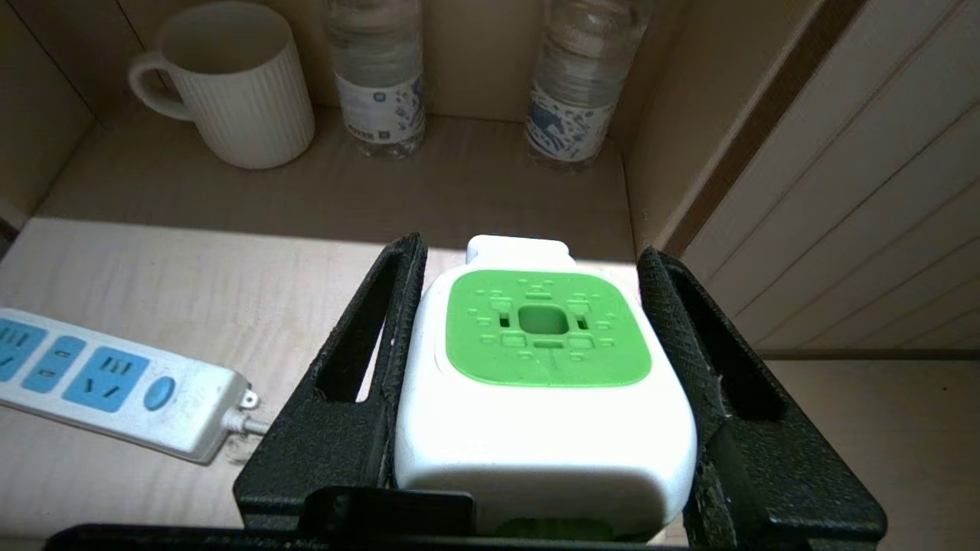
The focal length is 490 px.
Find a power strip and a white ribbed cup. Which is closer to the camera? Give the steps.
Power strip: at (83, 377), depth ≈ 27.3 cm
White ribbed cup: at (226, 54), depth ≈ 37.5 cm
Depths: 27.3 < 37.5
Closer: power strip
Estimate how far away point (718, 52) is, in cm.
26.8
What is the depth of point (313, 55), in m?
0.406
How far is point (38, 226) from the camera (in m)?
0.362
